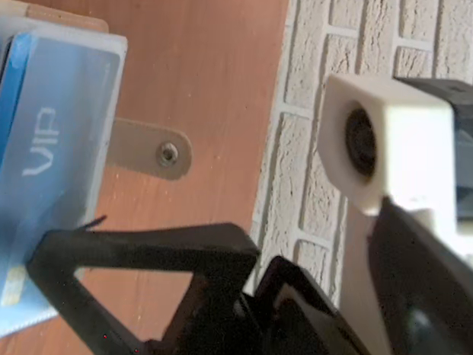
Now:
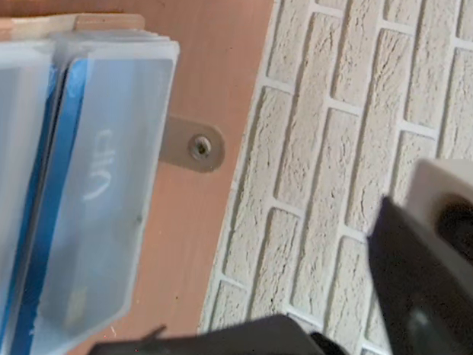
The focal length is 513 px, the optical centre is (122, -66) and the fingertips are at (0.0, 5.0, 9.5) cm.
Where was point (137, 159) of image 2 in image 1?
[83, 146]
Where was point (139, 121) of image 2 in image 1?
[84, 107]
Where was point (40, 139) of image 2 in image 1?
out of view
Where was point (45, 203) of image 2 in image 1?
out of view
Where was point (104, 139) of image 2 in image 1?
[47, 117]
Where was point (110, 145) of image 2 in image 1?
[53, 125]
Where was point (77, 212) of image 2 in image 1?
[17, 184]
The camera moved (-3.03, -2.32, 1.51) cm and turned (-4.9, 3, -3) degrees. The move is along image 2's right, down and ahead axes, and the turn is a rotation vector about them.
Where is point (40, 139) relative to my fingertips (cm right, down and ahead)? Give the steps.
Same point in image 1: out of view, so can't triangulate
Depth by eye: about 14.0 cm
Right of the camera: about -2.2 cm
Down from the camera: about 5.2 cm
From the fingertips = (right, down, depth) - fingertips = (-2.2, 5.2, 14.0) - (0.0, 5.0, 9.5) = (-2.2, 0.2, 4.5) cm
Between the fingers? no
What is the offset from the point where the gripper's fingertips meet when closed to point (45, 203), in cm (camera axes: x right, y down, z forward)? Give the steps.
Same point in image 1: out of view, so can't triangulate
Depth by eye: about 14.5 cm
Right of the camera: about -2.2 cm
Down from the camera: about 7.1 cm
From the fingertips = (right, down, depth) - fingertips = (-2.2, 7.1, 14.5) - (0.0, 5.0, 9.5) = (-2.2, 2.1, 5.0) cm
Between the fingers? no
